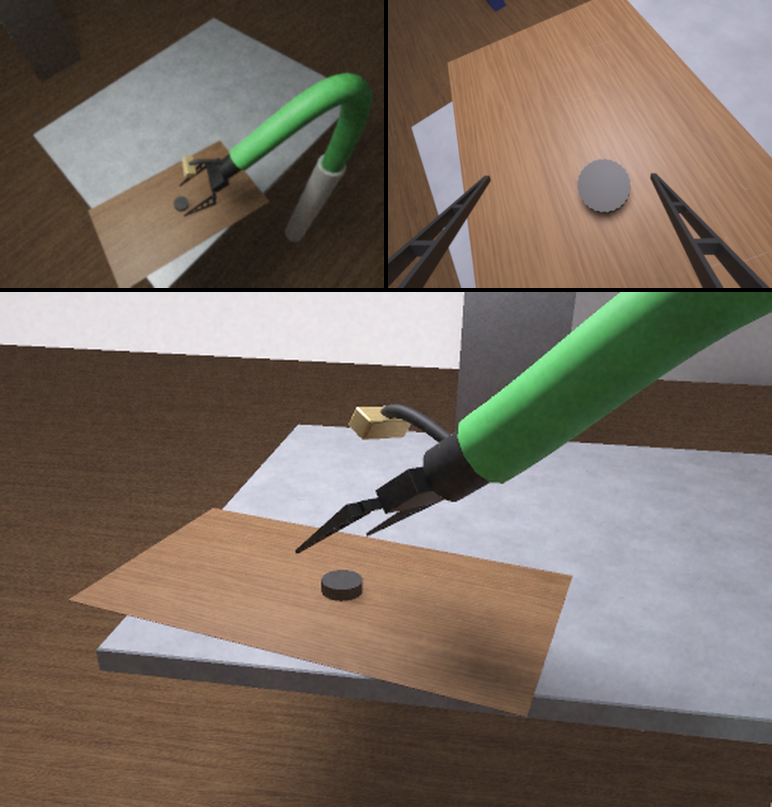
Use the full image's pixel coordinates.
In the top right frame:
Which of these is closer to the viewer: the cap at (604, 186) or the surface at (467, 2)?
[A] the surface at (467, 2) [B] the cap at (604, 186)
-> B
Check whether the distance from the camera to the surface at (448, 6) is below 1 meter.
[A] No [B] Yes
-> A
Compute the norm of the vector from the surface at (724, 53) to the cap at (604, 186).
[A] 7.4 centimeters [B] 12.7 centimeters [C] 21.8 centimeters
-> C
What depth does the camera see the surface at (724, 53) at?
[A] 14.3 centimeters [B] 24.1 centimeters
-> B
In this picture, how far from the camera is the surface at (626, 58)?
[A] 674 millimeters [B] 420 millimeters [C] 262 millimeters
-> C
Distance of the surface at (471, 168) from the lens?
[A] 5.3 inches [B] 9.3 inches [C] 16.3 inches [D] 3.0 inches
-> B
